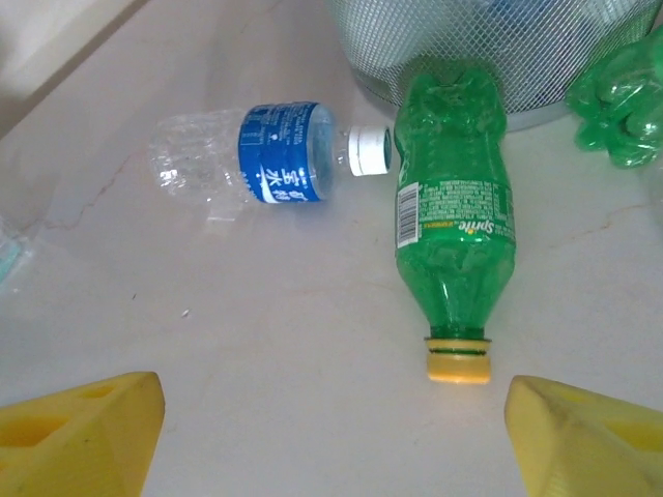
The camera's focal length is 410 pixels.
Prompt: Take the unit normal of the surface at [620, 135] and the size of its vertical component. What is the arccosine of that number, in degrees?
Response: 86

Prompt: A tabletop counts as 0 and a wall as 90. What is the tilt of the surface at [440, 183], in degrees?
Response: 7

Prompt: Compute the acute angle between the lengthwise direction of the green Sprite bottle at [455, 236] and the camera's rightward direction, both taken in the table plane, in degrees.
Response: 83

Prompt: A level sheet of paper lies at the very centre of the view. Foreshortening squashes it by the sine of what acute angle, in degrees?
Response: 58

